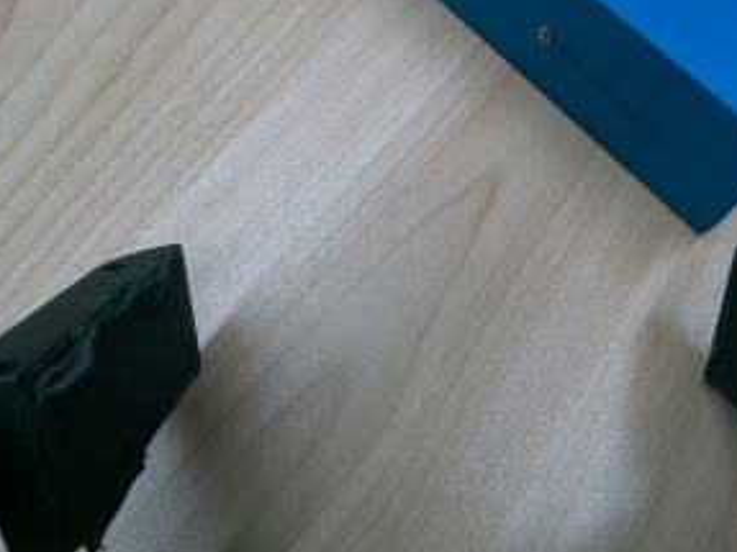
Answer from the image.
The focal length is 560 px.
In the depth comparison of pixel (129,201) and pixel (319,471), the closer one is pixel (319,471).
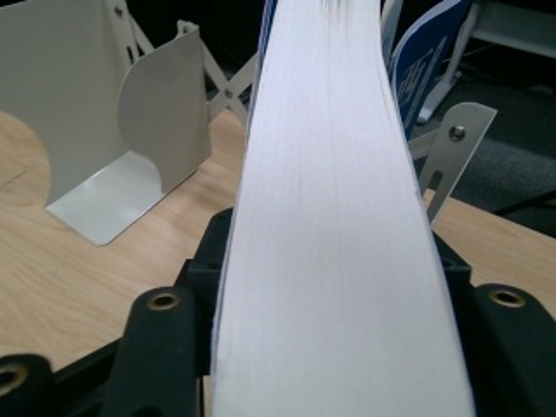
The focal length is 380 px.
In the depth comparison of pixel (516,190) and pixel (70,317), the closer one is pixel (70,317).
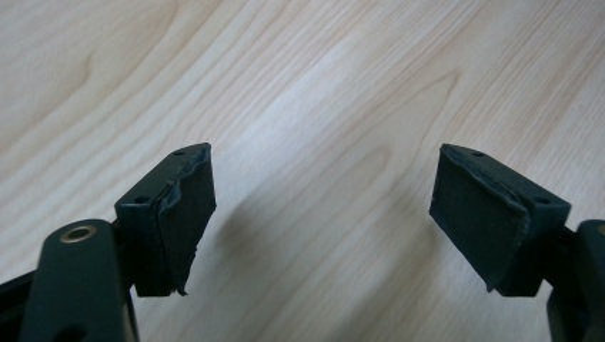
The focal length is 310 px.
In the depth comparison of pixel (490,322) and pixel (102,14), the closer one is pixel (490,322).
